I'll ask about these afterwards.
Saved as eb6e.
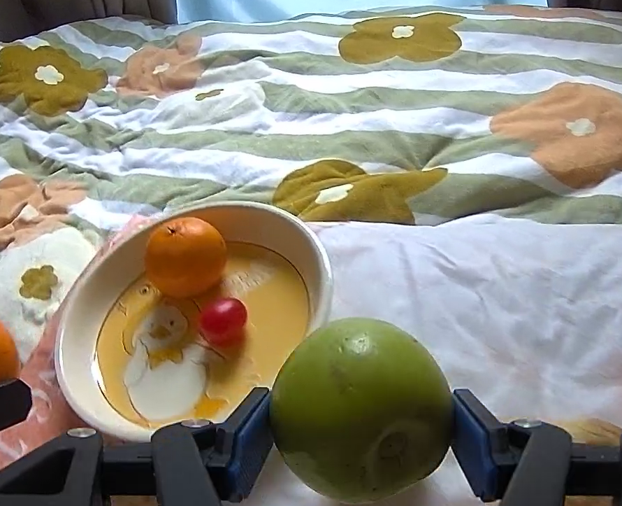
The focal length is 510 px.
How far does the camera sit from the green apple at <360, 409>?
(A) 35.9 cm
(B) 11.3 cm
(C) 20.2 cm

(B)

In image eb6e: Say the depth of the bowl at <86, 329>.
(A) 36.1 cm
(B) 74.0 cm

(A)

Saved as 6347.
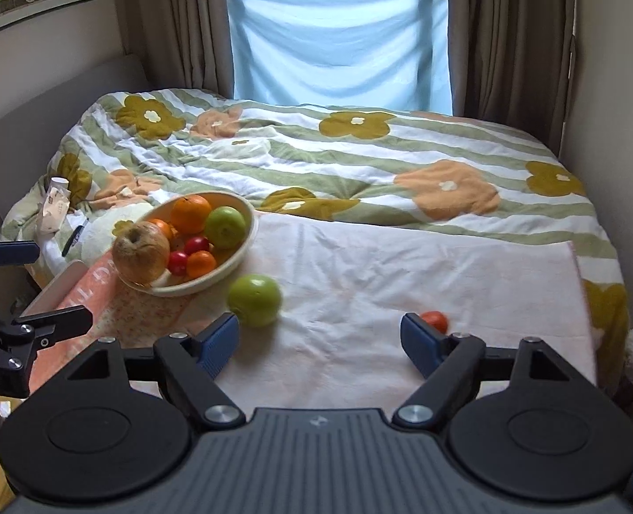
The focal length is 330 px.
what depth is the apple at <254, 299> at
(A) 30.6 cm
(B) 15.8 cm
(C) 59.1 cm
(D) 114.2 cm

(A)

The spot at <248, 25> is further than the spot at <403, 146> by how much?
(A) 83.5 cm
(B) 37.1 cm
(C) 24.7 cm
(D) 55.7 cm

(B)

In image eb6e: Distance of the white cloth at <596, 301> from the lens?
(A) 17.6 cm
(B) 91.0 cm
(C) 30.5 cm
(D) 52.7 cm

(C)

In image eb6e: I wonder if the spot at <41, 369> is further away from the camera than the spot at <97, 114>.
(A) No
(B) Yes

(A)

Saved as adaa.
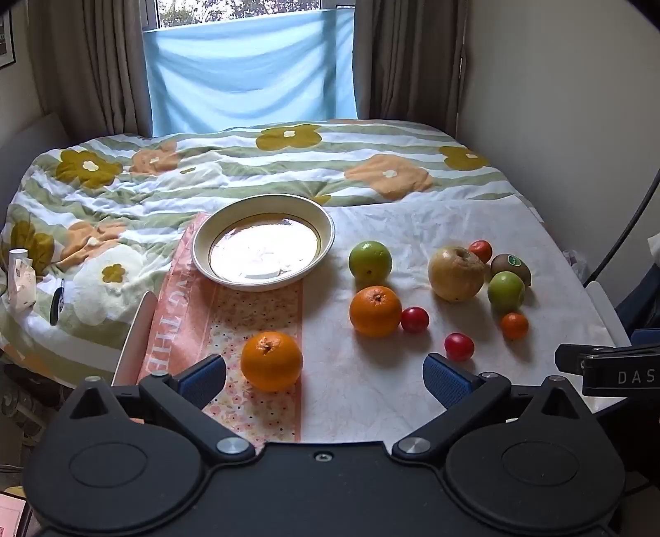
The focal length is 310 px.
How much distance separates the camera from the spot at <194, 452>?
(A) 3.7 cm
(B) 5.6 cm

(B)

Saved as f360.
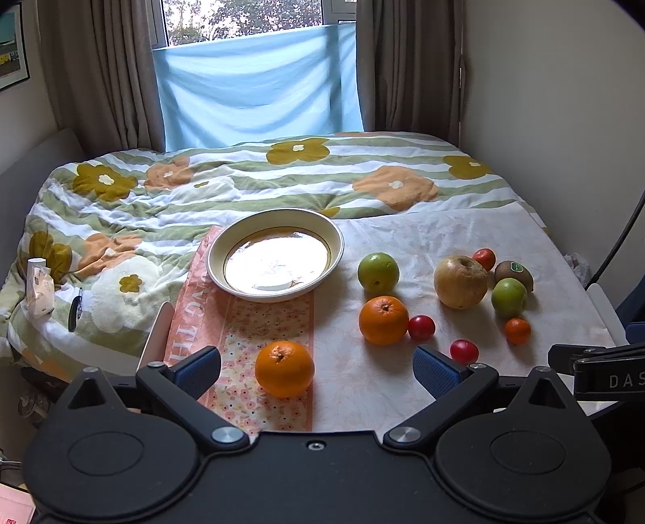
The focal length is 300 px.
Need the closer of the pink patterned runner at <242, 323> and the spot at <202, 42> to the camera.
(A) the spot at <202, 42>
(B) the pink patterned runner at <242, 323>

(B)

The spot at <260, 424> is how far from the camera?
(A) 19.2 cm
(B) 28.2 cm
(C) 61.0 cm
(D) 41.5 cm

(B)

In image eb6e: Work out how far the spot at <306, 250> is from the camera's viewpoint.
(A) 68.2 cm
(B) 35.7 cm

(B)

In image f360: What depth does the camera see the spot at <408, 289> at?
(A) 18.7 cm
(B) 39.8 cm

(B)

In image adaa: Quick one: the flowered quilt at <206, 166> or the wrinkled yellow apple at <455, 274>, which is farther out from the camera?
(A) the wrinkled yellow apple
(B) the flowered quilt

(B)

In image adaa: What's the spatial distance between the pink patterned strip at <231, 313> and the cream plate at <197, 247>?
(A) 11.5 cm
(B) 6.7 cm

(A)

